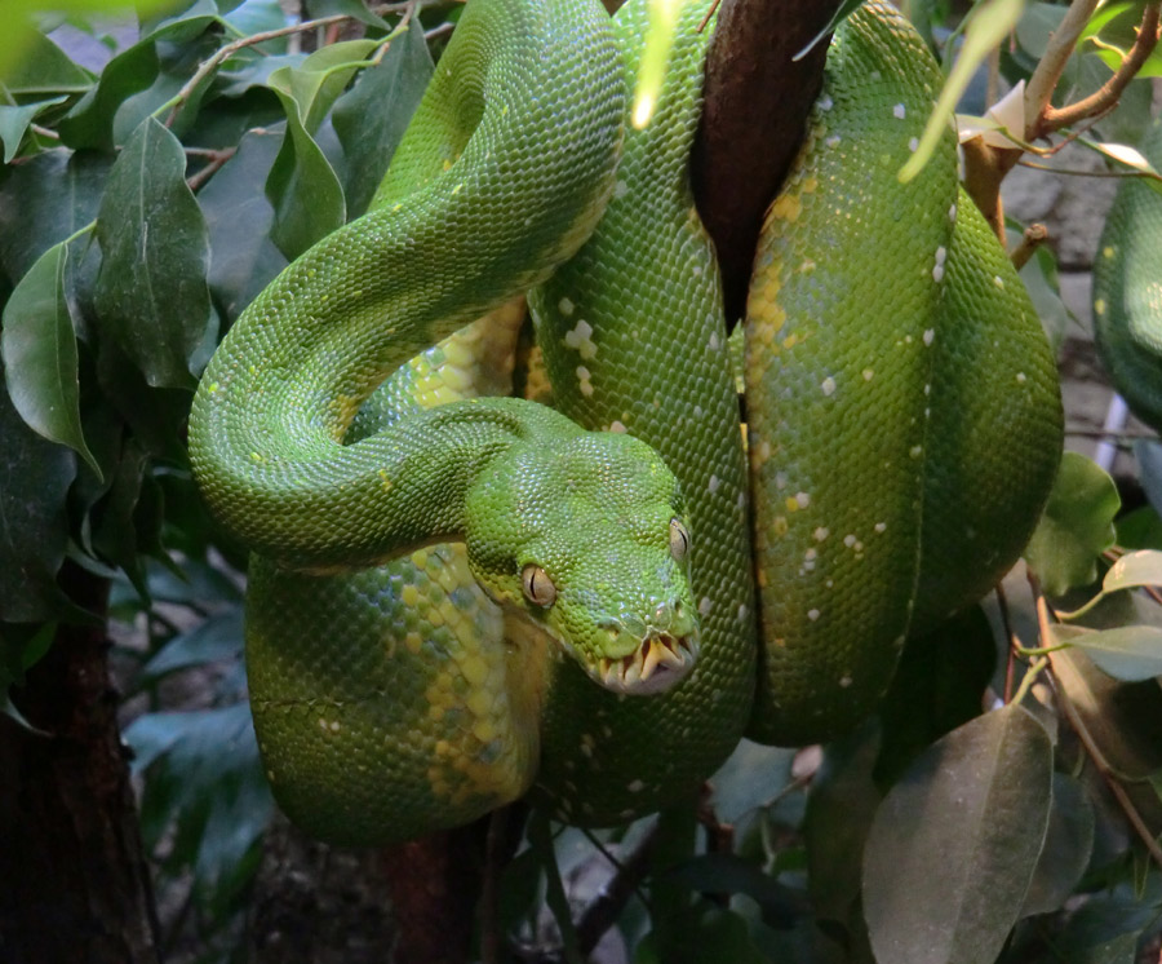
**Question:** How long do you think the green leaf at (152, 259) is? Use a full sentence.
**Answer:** The true length of the green leaf at (152, 259), not its pixel size, is 7 centimeters.

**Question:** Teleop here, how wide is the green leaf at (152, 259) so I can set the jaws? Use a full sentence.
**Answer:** In reality, the green leaf at (152, 259) is 3 centimeters wide.

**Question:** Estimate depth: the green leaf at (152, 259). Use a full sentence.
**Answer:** The z-distance from the camera to the green leaf at (152, 259) is 46 centimeters.

